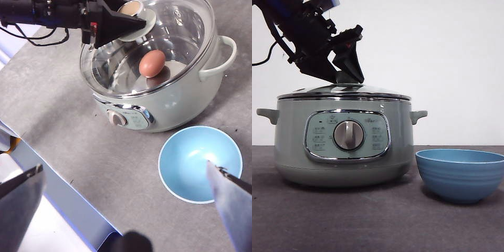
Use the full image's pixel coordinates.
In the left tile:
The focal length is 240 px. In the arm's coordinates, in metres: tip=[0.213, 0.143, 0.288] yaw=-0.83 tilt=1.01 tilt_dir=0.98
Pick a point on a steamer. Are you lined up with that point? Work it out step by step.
Steamer: pixel (177, 105)
Where the gripper would land if it went straight down: (191, 243)
Gap right in the picture ~ 0.015 m (measured parallel to the ground, though from here the point appears left of the landing spot)
Gap up in the picture ~ 0.183 m
Picture right, in the arm's axes = (cos(yaw), sin(yaw)) = (cos(-0.83), sin(-0.83)) = (0.675, -0.738)
Picture up, in the arm's axes = (-sin(yaw), cos(yaw)) = (0.738, 0.675)
Move = gap right * picture right + gap up * picture up = 0.015 * (0.675, -0.738) + 0.183 * (0.738, 0.675) = (0.145, 0.112) m
Target = tip + move = (0.213, 0.143) + (0.145, 0.112) = (0.358, 0.255) m
Length of the move = sqrt(0.145**2 + 0.112**2) = 0.183 m
Lined up (within 0.02 m)? 0.183 >= 0.02, so no
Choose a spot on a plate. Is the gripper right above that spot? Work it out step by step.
Plate: pixel (166, 173)
Where the gripper would land if it went straight down: (191, 243)
Gap right in the picture ~ -0.021 m
Gap up in the picture ~ 0.098 m
Picture right, in the arm's axes = (cos(yaw), sin(yaw)) = (cos(-0.83), sin(-0.83)) = (0.675, -0.738)
Picture up, in the arm's axes = (-sin(yaw), cos(yaw)) = (0.738, 0.675)
Move = gap right * picture right + gap up * picture up = -0.021 * (0.675, -0.738) + 0.098 * (0.738, 0.675) = (0.058, 0.082) m
Target = tip + move = (0.213, 0.143) + (0.058, 0.082) = (0.271, 0.225) m
Length of the move = sqrt(0.058**2 + 0.082**2) = 0.100 m
Lined up (within 0.02 m)? 0.100 >= 0.02, so no
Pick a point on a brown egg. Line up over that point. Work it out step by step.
Brown egg: pixel (152, 63)
Where the gripper would land if it went straight down: (191, 243)
Gap right in the picture ~ -0.020 m
Gap up in the picture ~ 0.291 m
Picture right, in the arm's axes = (cos(yaw), sin(yaw)) = (cos(-0.83), sin(-0.83)) = (0.675, -0.738)
Picture up, in the arm's axes = (-sin(yaw), cos(yaw)) = (0.738, 0.675)
Move = gap right * picture right + gap up * picture up = -0.020 * (0.675, -0.738) + 0.291 * (0.738, 0.675) = (0.201, 0.211) m
Target = tip + move = (0.213, 0.143) + (0.201, 0.211) = (0.414, 0.354) m
Length of the move = sqrt(0.201**2 + 0.211**2) = 0.291 m
Lined up before moving (within 0.02 m)? 0.291 >= 0.02, so no
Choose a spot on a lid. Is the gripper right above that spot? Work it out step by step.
Lid: pixel (188, 31)
Where the gripper would land if it went straight down: (191, 243)
Gap right in the picture ~ 0.054 m
Gap up in the picture ~ 0.339 m
Picture right, in the arm's axes = (cos(yaw), sin(yaw)) = (cos(-0.83), sin(-0.83)) = (0.675, -0.738)
Picture up, in the arm's axes = (-sin(yaw), cos(yaw)) = (0.738, 0.675)
Move = gap right * picture right + gap up * picture up = 0.054 * (0.675, -0.738) + 0.339 * (0.738, 0.675) = (0.287, 0.189) m
Target = tip + move = (0.213, 0.143) + (0.287, 0.189) = (0.500, 0.332) m
Length of the move = sqrt(0.287**2 + 0.189**2) = 0.344 m
Lined up (within 0.02 m)? 0.344 >= 0.02, so no
